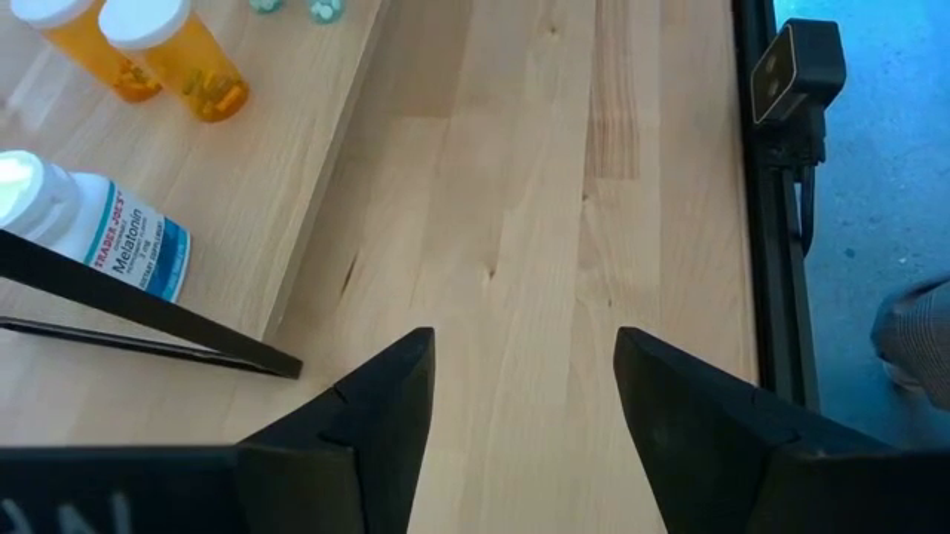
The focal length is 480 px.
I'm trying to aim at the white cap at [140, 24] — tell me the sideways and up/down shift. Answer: 18.4 cm left and 9.2 cm up to line up with the white cap at [140, 24].
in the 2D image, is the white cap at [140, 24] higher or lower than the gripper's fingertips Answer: In the 2D image, the white cap at [140, 24] appears higher than the gripper's fingertips.
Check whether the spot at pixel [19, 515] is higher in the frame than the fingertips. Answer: No.
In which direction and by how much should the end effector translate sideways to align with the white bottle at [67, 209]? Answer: Roughly 17.8 cm left for the white bottle at [67, 209].
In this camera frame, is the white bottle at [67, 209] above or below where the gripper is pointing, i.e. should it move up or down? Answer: Nudge it up.
